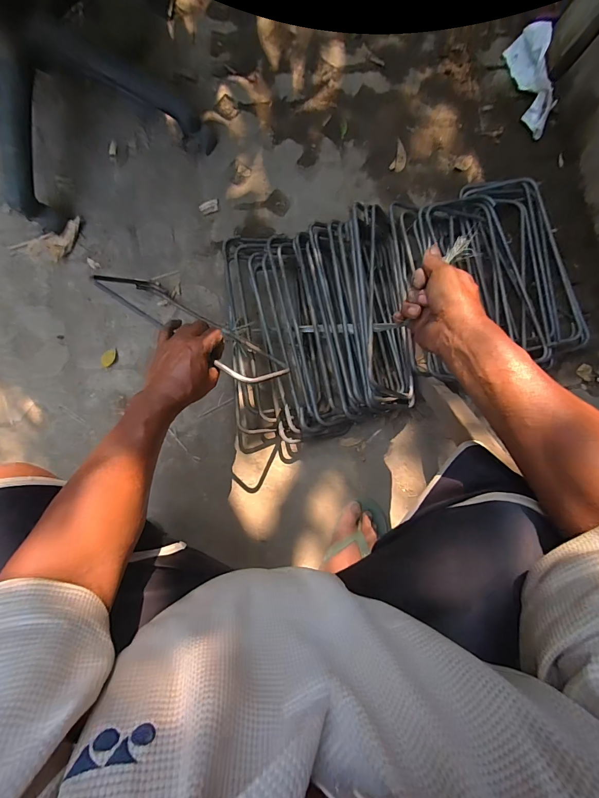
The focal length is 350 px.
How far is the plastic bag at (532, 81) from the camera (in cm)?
74.9
